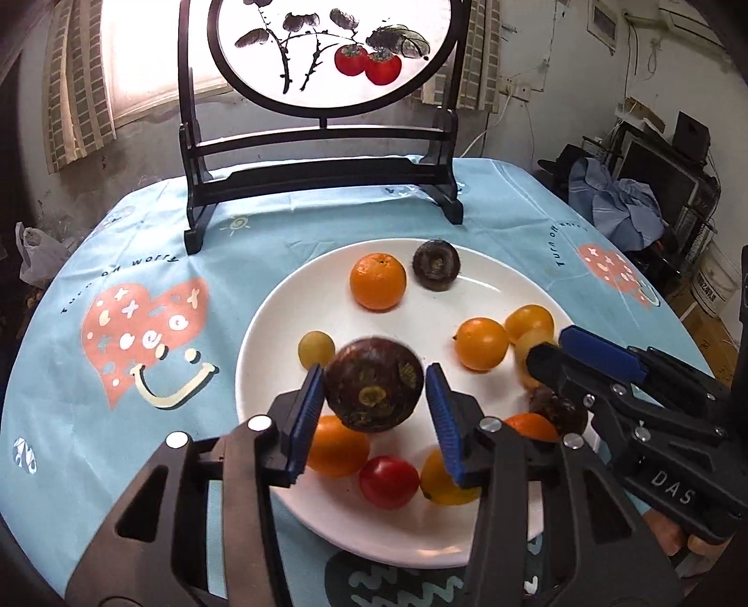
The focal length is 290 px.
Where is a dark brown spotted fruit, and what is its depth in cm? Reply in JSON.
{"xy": [374, 384], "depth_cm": 10.5}
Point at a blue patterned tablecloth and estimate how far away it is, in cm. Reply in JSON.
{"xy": [145, 336], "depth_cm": 19.1}
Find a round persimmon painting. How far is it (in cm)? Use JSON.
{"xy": [327, 70], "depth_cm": 25.7}
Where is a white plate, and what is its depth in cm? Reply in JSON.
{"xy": [496, 280], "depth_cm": 25.1}
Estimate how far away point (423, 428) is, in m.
0.168
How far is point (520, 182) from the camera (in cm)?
49.5
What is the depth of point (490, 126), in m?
0.916
